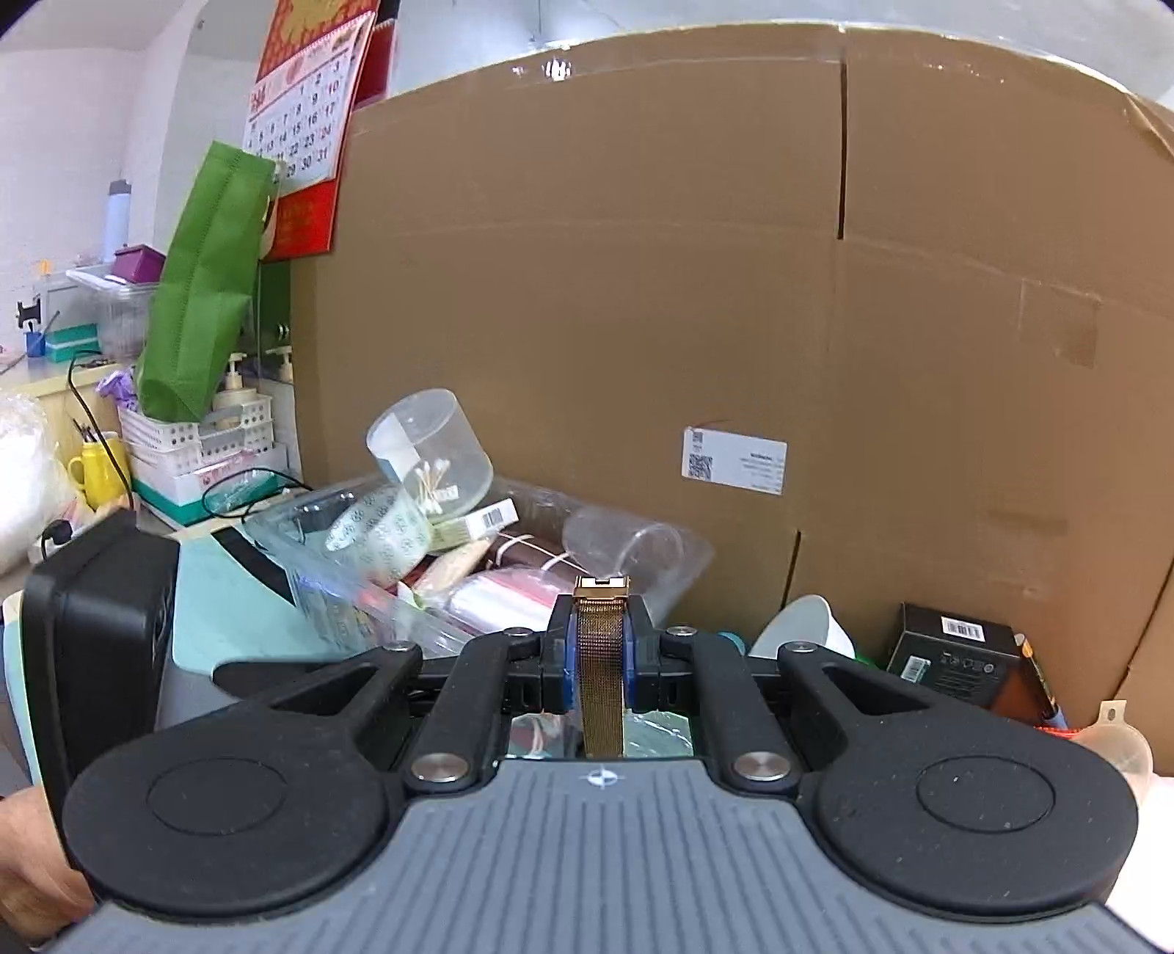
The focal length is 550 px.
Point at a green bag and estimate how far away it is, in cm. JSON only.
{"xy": [202, 299], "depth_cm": 52.5}
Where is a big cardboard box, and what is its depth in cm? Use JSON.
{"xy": [890, 253], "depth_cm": 30.1}
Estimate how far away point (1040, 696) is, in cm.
31.0
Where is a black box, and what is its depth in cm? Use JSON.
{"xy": [963, 657], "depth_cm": 30.8}
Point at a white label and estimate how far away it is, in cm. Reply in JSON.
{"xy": [743, 461], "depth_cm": 39.2}
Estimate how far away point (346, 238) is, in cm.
54.2
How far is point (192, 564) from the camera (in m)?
0.47
